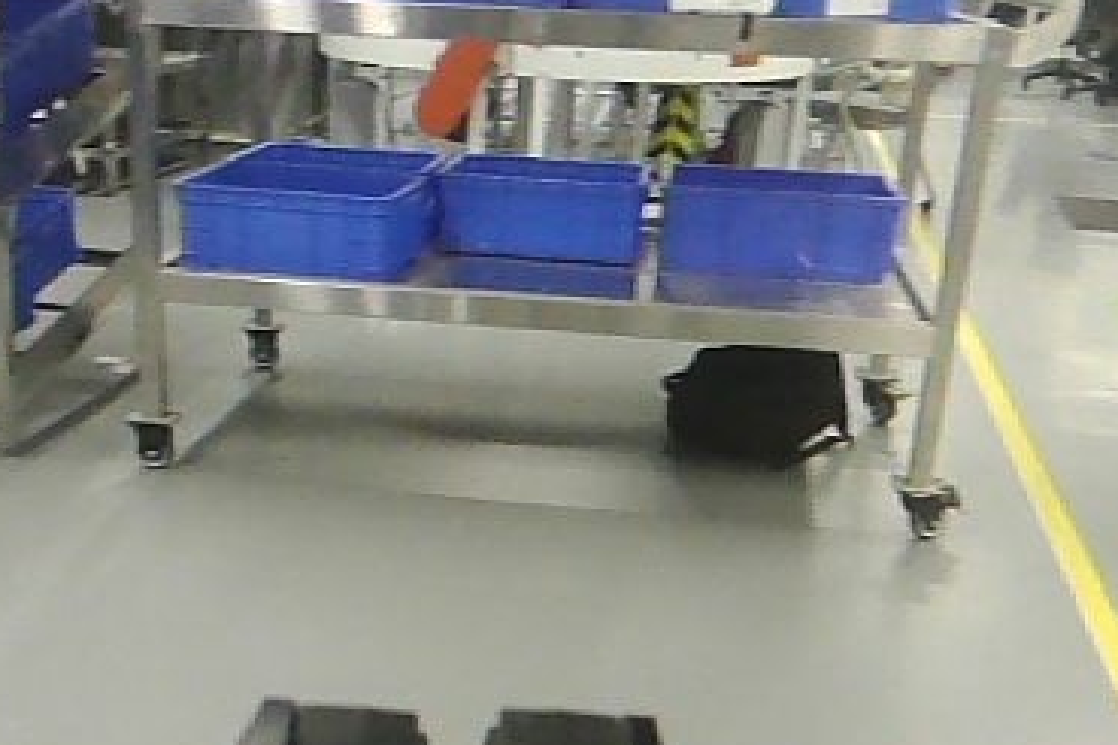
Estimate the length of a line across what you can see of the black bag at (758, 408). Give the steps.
Actual size ~ 34.7 cm
Edge pixels: (665, 408), (846, 408)
Size in the image = 846 - 665 = 181 px
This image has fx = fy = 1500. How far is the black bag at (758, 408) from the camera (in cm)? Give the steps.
Distance from the camera = focal length * actual size / size in the image = 1500 * 34.7 / 181 = 287.6 cm
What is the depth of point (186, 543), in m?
2.48
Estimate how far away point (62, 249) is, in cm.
318.9
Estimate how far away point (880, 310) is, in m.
2.61
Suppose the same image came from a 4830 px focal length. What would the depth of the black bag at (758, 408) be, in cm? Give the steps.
Distance from the camera = focal length * actual size / size in the image = 4830 * 34.7 / 181 = 926.0 cm
